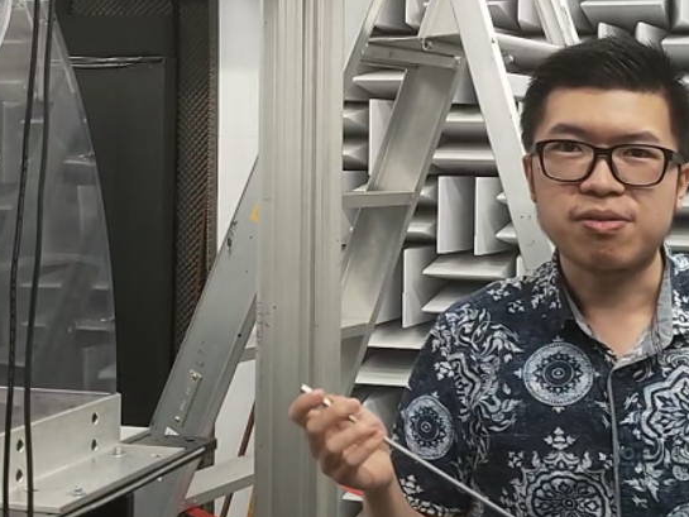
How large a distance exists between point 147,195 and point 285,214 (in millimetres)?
1436

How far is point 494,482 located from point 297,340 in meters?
0.39

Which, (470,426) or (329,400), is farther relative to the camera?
(470,426)

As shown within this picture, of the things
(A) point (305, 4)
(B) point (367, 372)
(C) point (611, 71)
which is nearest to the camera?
(C) point (611, 71)

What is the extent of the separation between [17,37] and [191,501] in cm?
94

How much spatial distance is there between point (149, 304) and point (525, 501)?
6.07 ft

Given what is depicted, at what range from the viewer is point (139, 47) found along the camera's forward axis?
277 centimetres

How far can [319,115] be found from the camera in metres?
1.41

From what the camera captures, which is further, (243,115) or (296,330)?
(243,115)

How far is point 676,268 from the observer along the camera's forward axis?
1.20 meters

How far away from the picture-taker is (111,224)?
2823 millimetres

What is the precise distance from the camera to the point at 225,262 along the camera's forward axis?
173cm

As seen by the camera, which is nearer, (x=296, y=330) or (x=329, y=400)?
(x=329, y=400)

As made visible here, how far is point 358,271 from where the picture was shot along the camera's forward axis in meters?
1.80

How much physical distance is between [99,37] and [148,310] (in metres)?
0.78

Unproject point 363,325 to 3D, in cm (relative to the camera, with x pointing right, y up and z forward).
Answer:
(3, -11, 166)

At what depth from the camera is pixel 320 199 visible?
4.67 feet

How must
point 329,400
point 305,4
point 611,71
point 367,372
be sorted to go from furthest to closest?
point 367,372, point 305,4, point 611,71, point 329,400

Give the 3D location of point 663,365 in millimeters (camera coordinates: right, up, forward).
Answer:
(357, -121, 1116)

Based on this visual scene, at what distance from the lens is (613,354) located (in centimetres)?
114

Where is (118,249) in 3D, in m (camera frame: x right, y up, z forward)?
(-0.63, 0.03, 2.83)

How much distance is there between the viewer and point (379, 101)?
8.46 feet

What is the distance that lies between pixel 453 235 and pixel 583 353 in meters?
1.39
